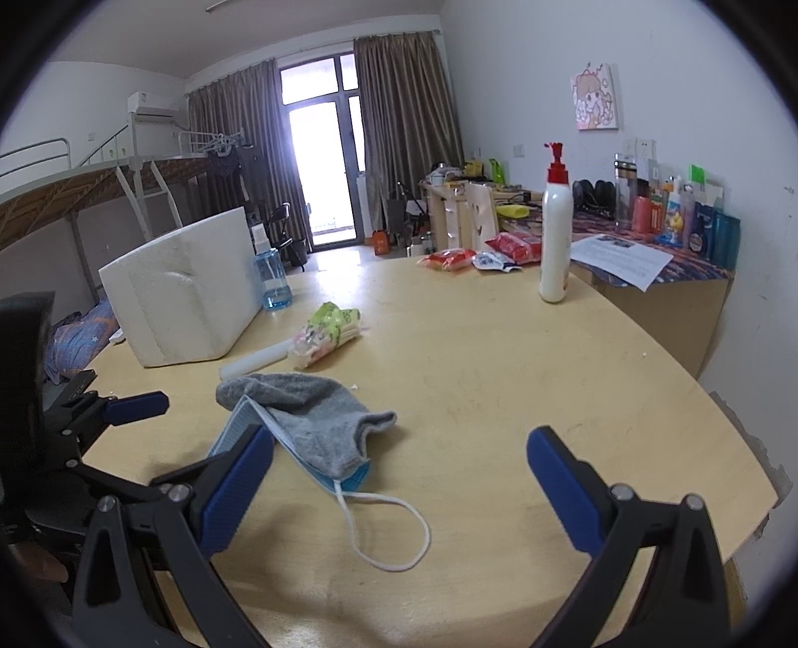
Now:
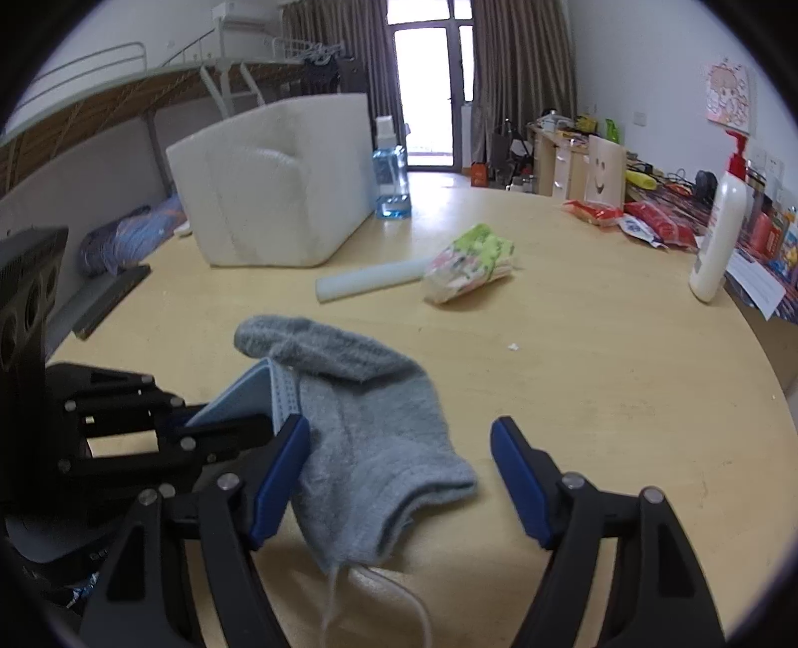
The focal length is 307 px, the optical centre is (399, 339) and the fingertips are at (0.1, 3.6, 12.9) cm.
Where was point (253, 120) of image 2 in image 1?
[159, 248]
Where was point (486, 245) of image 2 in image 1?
[332, 317]
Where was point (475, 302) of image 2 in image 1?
[330, 362]
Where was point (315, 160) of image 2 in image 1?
[207, 276]
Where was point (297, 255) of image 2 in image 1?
[205, 352]
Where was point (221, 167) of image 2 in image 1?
[141, 286]
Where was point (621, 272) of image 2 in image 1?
[465, 305]
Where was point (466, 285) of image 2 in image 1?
[317, 351]
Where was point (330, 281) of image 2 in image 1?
[230, 367]
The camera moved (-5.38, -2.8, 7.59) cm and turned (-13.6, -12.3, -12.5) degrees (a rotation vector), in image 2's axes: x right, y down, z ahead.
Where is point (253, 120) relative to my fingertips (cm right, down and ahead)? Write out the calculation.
Same point in image 1: (159, 248)
Lens distortion: too large to triangulate
Estimated depth: about 17.7 cm
Right of the camera: about -11.8 cm
Down from the camera: about -17.5 cm
From the fingertips = (right, down, depth) - fingertips = (-11.8, -17.5, 17.7) - (0.1, 3.6, 12.9) = (-11.9, -21.1, 4.8) cm
Would the fingertips close on that exact spot? no
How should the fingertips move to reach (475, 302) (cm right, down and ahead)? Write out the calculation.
Same point in image 1: (330, 362)
Lens distortion: small
Without the rotation = (330, 362) rotated by (13.6, 12.3, 12.5) degrees = (401, 281)
Disparity in x = 401 - 475 = -74 px
Pixels from centre = 401 - 399 = 2 px
Depth = (focal length * move right - pixels from centre * move ahead) / disparity = (307 * (-5.38) - 2 * 7.59) / (-74) = (-1651.66 - 15.18) / (-74) = -1666.84 / (-74) = 22.5 cm
Right of the camera = (x - centre x) * depth / focal length = (475 - 399) * 22.5 / 307 = 5.6 cm
Down from the camera = (y - centre y) * depth / focal length = (302 - 339) * 22.5 / 307 = -2.7 cm
From the fingertips = (right, down, depth) - fingertips = (5.6, -2.7, 22.5) - (0.1, 3.6, 12.9) = (5.5, -6.3, 9.6) cm
Would the fingertips close on that exact spot? no
